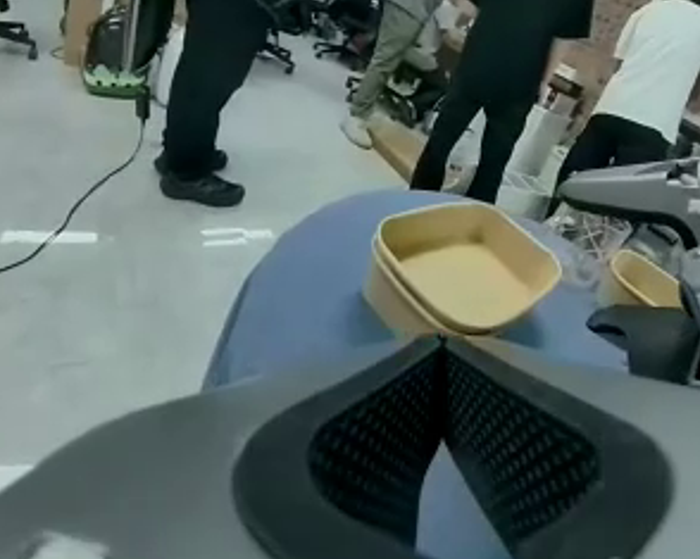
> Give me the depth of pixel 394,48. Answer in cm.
Pixel 394,48 is at a depth of 175.5 cm.
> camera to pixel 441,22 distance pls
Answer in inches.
In camera coordinates, pixel 441,22 has a depth of 81.9 in.
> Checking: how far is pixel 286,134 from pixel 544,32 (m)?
Taking depth into account, pixel 286,134 and pixel 544,32 are 1.378 m apart.
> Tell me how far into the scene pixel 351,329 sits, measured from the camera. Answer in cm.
Pixel 351,329 lies at roughly 26.8 cm from the camera.
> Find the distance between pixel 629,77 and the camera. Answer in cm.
The distance from the camera to pixel 629,77 is 101.3 cm.
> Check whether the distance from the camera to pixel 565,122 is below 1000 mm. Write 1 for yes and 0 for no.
0
